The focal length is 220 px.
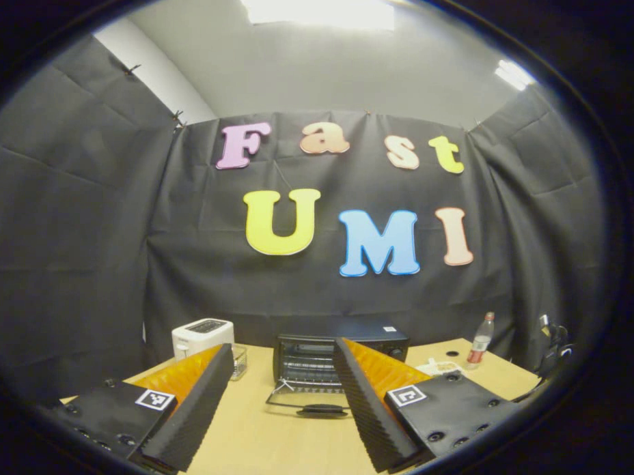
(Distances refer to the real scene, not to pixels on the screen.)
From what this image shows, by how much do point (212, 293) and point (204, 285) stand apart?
0.056 m

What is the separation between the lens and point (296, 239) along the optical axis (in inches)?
36.77

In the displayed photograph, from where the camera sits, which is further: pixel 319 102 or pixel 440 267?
pixel 319 102

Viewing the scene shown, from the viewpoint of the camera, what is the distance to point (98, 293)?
0.499m

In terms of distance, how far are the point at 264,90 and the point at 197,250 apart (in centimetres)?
241.6

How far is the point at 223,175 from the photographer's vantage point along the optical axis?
104.5 cm

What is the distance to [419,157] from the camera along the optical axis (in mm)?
1095

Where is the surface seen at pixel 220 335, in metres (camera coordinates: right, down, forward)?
(-0.296, 0.359, 0.583)

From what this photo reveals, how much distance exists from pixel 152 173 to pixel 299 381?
4.233 feet

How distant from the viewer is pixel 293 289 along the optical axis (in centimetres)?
88.1

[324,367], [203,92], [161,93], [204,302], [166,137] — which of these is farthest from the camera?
[203,92]

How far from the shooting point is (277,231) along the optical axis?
0.956m

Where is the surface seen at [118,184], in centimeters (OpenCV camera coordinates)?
(-88.7, -29.5, 66.3)

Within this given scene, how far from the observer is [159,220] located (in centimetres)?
88.8

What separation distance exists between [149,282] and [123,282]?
175mm

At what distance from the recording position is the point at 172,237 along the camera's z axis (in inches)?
35.21

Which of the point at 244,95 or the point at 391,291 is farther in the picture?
the point at 244,95
